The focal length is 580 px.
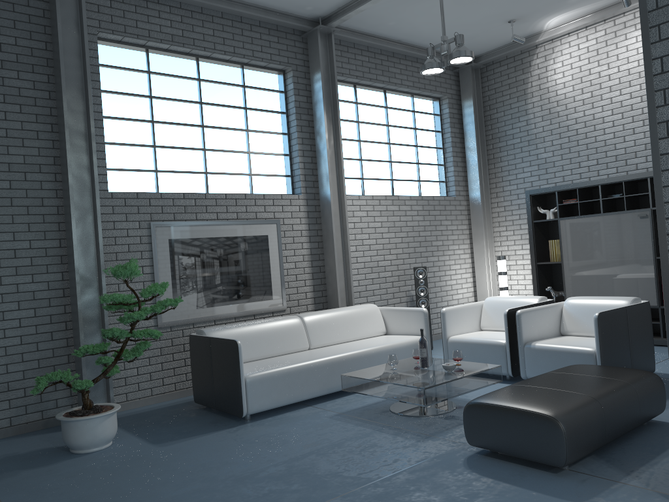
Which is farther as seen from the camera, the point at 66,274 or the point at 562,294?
the point at 562,294

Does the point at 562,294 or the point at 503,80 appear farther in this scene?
the point at 503,80

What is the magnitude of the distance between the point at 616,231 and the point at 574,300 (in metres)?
1.77

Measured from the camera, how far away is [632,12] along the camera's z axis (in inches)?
273

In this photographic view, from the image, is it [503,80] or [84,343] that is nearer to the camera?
[84,343]

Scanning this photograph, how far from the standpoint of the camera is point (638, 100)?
6.94 meters

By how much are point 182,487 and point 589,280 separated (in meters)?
5.41

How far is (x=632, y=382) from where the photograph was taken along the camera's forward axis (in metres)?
3.60

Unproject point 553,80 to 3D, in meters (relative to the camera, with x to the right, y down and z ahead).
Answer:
(2.93, -2.28, 7.77)

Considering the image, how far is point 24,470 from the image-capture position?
3.83 meters

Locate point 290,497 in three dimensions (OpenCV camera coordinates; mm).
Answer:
(-232, 1299, 3051)

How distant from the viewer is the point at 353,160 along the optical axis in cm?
753

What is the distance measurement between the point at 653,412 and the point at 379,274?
409 centimetres

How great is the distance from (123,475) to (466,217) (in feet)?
20.7

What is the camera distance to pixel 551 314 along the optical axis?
5311 mm

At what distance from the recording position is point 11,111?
191 inches

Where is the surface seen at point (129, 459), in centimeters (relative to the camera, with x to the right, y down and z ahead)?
(-138, 140, 388)

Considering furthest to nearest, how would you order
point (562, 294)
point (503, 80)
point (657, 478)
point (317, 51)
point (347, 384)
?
1. point (503, 80)
2. point (562, 294)
3. point (317, 51)
4. point (347, 384)
5. point (657, 478)

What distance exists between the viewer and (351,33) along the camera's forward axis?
7.08 meters

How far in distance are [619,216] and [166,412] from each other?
529 centimetres

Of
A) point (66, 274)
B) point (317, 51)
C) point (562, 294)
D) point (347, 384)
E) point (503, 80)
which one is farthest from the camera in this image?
point (503, 80)

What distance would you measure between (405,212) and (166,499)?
5338mm

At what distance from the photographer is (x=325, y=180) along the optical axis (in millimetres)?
6654
